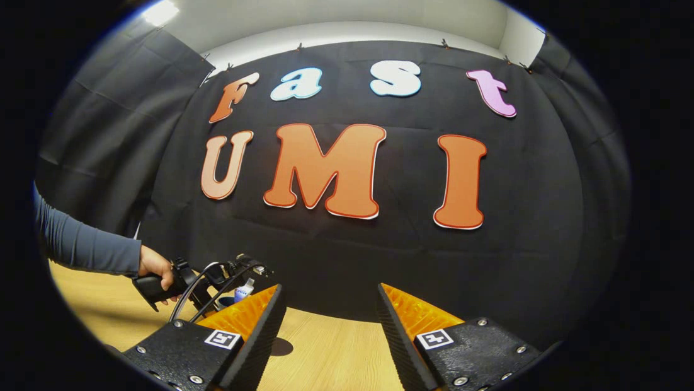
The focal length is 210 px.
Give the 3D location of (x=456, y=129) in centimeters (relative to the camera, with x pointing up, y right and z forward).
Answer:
(22.2, 33.0, 50.9)

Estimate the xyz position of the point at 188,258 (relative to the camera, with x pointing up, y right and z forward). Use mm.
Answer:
(-309, -683, 634)

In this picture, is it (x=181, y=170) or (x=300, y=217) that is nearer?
(x=300, y=217)

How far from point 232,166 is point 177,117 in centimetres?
60.7

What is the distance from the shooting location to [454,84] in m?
0.53

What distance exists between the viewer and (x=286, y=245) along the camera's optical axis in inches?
21.94

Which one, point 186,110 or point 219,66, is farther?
point 219,66

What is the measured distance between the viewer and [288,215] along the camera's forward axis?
1.867ft

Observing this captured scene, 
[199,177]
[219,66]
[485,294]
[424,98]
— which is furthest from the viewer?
[219,66]

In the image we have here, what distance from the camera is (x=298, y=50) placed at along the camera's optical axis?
0.76 m

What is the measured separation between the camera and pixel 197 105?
768 mm

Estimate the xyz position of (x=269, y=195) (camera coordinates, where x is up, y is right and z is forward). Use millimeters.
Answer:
(0, -238, 591)

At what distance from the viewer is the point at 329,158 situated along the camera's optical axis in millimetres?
570

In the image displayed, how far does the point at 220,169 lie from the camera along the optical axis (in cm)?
66.4

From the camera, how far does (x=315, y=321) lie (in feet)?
1.51

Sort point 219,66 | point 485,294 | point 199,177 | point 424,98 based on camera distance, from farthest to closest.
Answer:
point 219,66 → point 199,177 → point 424,98 → point 485,294

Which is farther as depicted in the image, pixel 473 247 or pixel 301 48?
pixel 301 48

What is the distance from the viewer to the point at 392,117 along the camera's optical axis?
22.02 inches

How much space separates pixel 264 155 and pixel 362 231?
422 mm

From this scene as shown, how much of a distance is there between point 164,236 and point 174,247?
0.264ft

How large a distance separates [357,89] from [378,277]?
0.68m

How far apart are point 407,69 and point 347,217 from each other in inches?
25.15

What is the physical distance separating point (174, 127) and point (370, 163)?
1028mm
